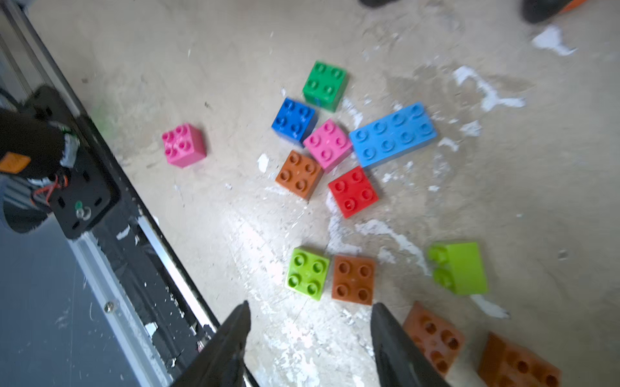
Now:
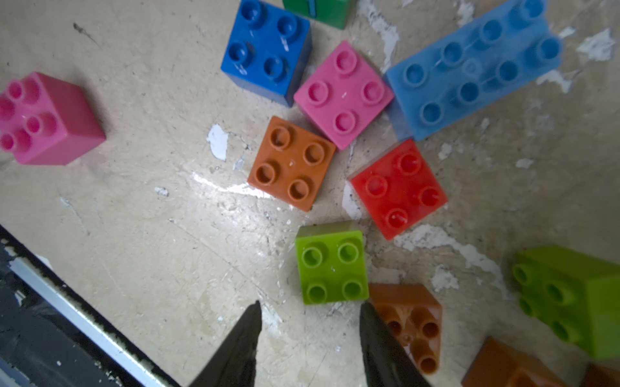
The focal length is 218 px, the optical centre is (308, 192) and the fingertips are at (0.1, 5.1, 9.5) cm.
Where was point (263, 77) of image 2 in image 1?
[290, 132]
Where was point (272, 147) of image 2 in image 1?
[289, 163]
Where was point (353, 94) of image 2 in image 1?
[331, 142]
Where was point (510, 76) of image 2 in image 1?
[408, 139]
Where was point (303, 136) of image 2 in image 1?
[305, 160]
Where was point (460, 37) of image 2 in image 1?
[384, 120]
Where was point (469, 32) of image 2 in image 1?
[389, 118]
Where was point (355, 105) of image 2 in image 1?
[331, 147]
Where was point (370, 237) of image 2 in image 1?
[341, 224]
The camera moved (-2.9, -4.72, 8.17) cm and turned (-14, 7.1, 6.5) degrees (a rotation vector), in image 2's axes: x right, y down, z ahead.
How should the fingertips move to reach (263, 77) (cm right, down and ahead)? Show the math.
Same point in image 1: (290, 132)
Lens distortion: small
Without the rotation = (290, 132) rotated by (14, -7.1, -6.5) degrees = (248, 72)
Parallax in x = 248 - 263 = -15 px
Pixels from centre = 248 - 308 = -60 px
Depth = (focal length * move right - pixels from centre * move ahead) / parallax = (218 * (-2.9) - (-60) * 8.17) / (-15) = (-632.2 - (-490.2)) / (-15) = -142 / (-15) = 9.5 cm
Right of the camera: about -1.9 cm
Down from the camera: about -4.7 cm
Offset = (right, down, depth) - fingertips = (-1.9, -4.7, 9.5) - (0.1, 5.1, 9.5) = (-2.0, -9.8, 0.0) cm
Between the fingers? no
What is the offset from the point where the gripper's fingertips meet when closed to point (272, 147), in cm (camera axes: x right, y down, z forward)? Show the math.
Same point in image 1: (289, 163)
Lens distortion: small
Without the rotation = (289, 163) rotated by (14, -7.1, -6.5) degrees = (252, 109)
Parallax in y = 109 - 147 = -38 px
Pixels from centre = 109 - 192 = -83 px
Depth = (focal length * move down - pixels from centre * move ahead) / parallax = (218 * (-4.72) - (-83) * 8.17) / (-38) = (-1028.96 - (-678.11)) / (-38) = -350.85 / (-38) = 9.2 cm
Right of the camera = (x - centre x) * depth / focal length = (272 - 308) * 9.2 / 218 = -1.5 cm
Down from the camera = (y - centre y) * depth / focal length = (147 - 192) * 9.2 / 218 = -1.9 cm
Offset = (right, down, depth) - fingertips = (-1.5, -1.9, 9.2) - (0.1, 5.1, 9.5) = (-1.6, -7.0, -0.3) cm
Between the fingers? no
